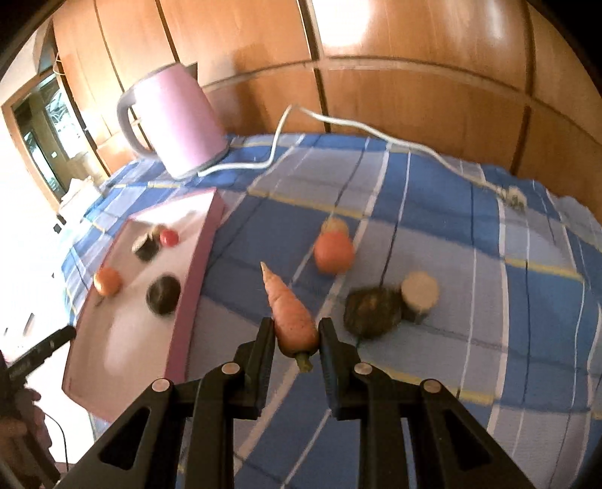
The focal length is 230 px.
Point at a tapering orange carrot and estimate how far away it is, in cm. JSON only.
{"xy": [289, 314], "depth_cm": 11.4}
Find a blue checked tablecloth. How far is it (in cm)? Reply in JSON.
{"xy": [432, 210], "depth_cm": 23.3}
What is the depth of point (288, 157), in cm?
36.1
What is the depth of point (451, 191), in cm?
23.0
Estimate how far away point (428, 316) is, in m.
0.164
